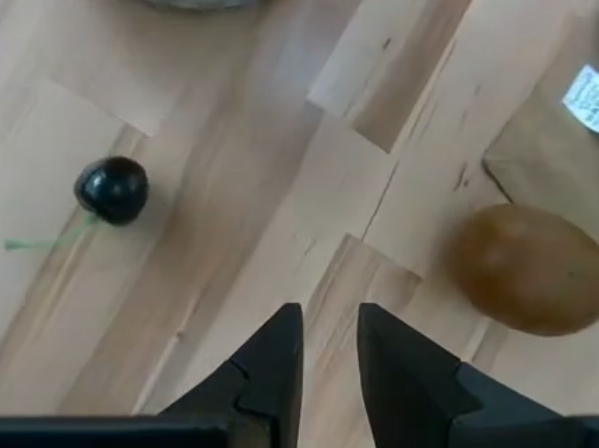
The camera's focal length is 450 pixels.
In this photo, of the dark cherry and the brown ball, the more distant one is the brown ball.
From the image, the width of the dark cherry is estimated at 23 millimeters.
